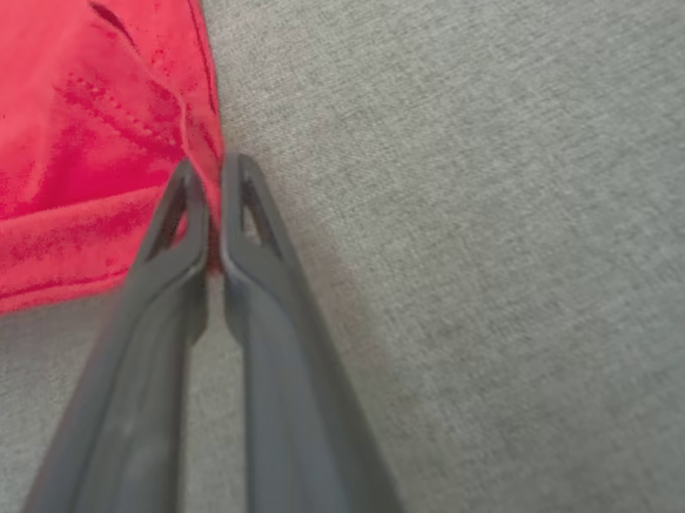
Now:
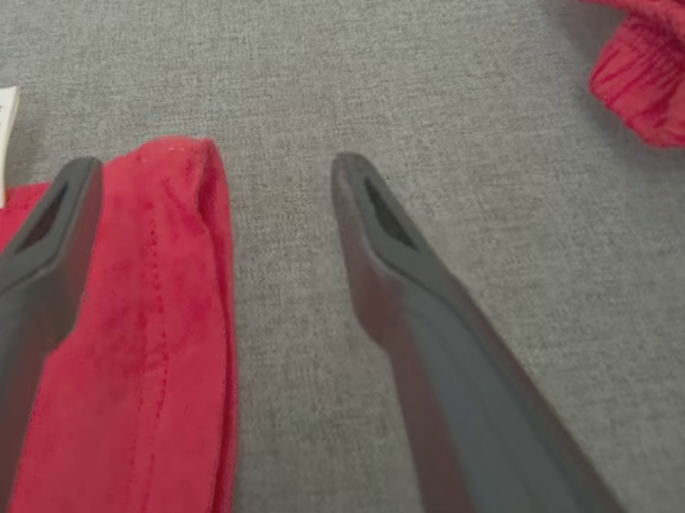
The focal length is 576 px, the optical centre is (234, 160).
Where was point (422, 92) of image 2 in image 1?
out of view
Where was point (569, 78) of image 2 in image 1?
out of view
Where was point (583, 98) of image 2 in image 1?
out of view
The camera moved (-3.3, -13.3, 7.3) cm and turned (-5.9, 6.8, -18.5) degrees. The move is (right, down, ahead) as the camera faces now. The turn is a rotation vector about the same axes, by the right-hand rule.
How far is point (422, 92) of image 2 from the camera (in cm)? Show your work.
Same point in image 1: out of view, so can't triangulate
Estimated depth ≈ 15.9 cm
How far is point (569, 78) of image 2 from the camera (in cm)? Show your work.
Same point in image 1: out of view, so can't triangulate
Estimated depth ≈ 15.7 cm
